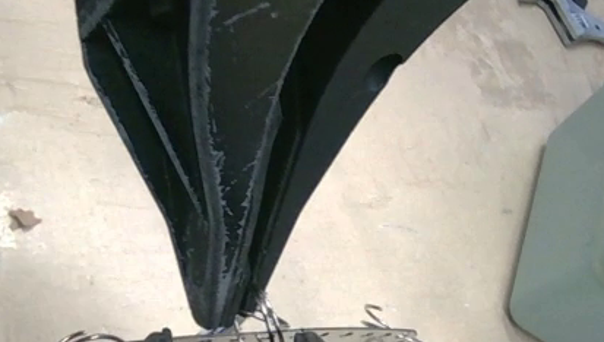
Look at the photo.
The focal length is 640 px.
So how much further back is the surface at (440, 224) than the surface at (66, 160), then in m? Round it. Digits only.

0.09

Which is the more distant of the surface at (56, 193) and the surface at (537, 5)?

surface at (537, 5)

How far away does the surface at (563, 5) sit from the point where this was shot in m? Round it. Digits only.

0.62

Where along the depth axis is the surface at (603, 290), counting from the camera in m? Round it. Digits only.

0.35

What's the camera's distance to the surface at (440, 336) in m? Round it. Digits only.

0.40

